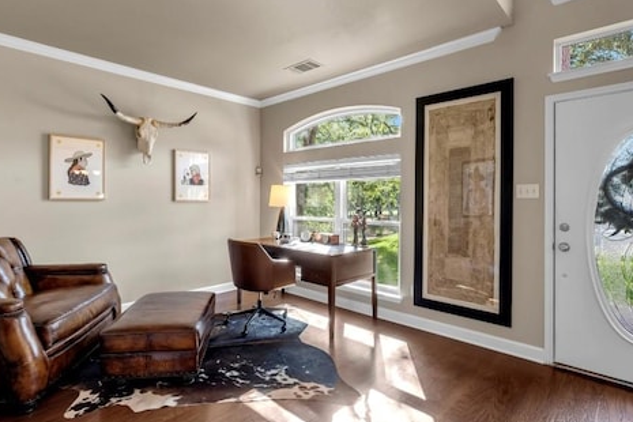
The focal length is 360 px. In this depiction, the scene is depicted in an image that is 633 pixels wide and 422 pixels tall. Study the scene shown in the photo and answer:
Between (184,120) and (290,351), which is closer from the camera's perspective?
(290,351)

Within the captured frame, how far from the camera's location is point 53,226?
3.49 meters

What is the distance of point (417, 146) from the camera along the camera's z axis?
362 centimetres

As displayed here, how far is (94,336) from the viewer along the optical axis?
9.16ft

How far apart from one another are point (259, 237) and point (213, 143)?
57.0 inches

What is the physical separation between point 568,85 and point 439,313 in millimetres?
2184

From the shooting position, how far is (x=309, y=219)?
191 inches

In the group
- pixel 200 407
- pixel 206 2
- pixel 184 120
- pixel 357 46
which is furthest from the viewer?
pixel 184 120

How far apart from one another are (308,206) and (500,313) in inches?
102

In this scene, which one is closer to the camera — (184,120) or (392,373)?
(392,373)

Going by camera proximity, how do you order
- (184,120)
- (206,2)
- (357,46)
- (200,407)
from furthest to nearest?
1. (184,120)
2. (357,46)
3. (206,2)
4. (200,407)

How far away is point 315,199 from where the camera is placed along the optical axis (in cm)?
479

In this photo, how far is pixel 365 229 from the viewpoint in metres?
3.95

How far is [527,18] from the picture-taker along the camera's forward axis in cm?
289

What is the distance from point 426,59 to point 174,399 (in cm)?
351

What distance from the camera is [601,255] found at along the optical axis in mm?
2679

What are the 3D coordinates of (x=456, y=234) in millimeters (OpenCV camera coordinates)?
(1277, 212, 3369)

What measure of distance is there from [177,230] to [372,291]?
2417 millimetres

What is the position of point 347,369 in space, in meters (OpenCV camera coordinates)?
(0.23, 1.17, 2.74)

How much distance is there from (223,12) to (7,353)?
266 cm

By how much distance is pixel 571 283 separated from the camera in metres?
2.79

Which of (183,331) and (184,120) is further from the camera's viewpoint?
(184,120)

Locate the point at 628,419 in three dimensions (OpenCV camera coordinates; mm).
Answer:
(1794, 1200, 2184)
